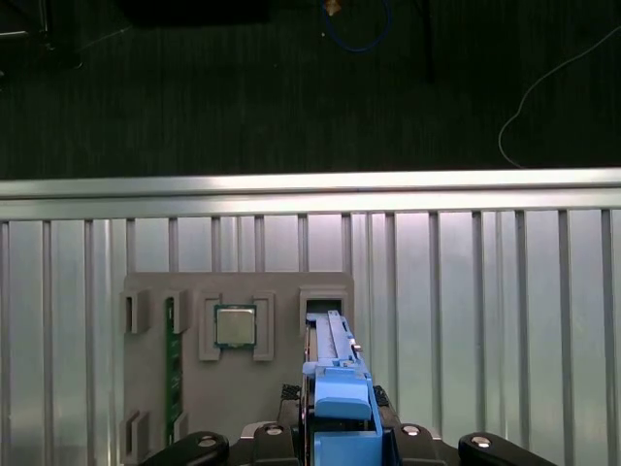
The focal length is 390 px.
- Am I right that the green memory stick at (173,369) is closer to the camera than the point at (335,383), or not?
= Nope.
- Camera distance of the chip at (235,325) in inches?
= 12.9
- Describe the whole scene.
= A blue and black gripper reaches in from the bottom over a grey fixture on a ridged metal surface. The fixture holds a square chip with a silver top and a long, thin green circuit stick. Beyond the metal edge is a dark area with a couple of loose cables.
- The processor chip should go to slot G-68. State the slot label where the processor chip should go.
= The processor chip should go to slot G-68.
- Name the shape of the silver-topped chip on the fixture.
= Roughly square
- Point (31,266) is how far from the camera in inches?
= 13.8
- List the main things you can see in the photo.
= Grey fixture, processor chip, green circuit stick, blue and black gripper, ridged metal surface, cables
